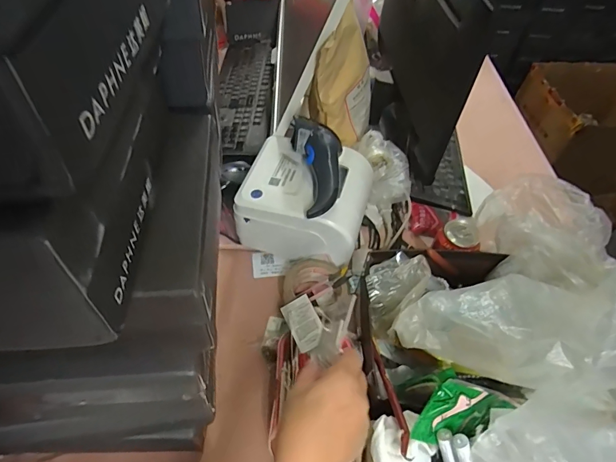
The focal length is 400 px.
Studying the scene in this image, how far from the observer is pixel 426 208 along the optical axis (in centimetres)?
74.2

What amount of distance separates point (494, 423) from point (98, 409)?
1.150ft

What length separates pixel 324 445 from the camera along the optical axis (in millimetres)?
303

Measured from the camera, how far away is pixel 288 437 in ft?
1.006

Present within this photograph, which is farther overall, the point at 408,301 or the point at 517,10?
the point at 517,10

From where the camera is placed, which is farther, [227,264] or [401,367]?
[227,264]

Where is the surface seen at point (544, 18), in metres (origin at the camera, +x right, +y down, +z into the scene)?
(0.886, -0.798, 1.493)

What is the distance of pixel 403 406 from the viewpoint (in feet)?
1.418

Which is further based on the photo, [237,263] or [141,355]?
[237,263]

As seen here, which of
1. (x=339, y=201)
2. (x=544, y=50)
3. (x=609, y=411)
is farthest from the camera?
(x=544, y=50)

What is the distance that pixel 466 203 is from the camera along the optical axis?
0.770 m

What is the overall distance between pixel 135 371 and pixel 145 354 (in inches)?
0.55

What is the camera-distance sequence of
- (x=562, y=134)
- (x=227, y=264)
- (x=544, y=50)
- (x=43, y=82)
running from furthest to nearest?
(x=544, y=50)
(x=562, y=134)
(x=227, y=264)
(x=43, y=82)

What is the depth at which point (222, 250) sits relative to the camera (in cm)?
68.4

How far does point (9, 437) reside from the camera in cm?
35.0

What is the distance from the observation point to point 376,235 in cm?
72.0

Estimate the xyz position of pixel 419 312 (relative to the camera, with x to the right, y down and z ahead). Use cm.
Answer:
(13.0, 9.4, 46.1)

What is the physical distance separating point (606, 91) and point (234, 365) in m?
1.876

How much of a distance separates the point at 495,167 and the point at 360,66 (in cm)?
46.4

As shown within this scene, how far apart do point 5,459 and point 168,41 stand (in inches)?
20.59

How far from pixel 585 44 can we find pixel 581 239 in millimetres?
1446

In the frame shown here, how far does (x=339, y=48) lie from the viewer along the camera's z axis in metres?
0.637

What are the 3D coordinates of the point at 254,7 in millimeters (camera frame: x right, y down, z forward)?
(-140, -585, 1039)
